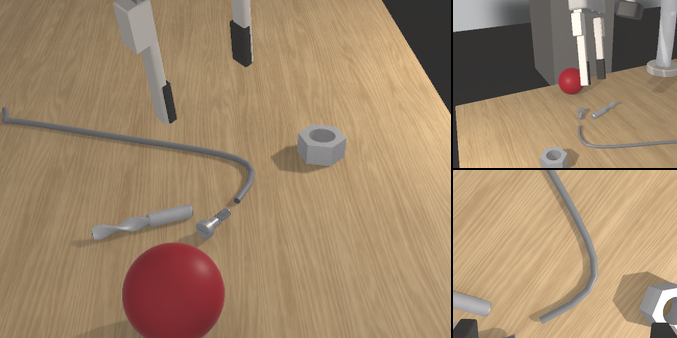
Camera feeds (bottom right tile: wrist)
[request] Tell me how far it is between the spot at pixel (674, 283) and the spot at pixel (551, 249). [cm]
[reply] Close to 12.0 centimetres.
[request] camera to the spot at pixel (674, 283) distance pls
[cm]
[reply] I'd estimate 25.1 centimetres.
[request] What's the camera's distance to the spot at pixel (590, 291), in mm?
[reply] The spot at pixel (590, 291) sits about 223 millimetres away.
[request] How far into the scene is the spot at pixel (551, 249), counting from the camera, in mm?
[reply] It's about 217 millimetres away.
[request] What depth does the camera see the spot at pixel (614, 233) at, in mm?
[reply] The depth is 231 millimetres.
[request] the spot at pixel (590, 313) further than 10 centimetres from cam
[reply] yes
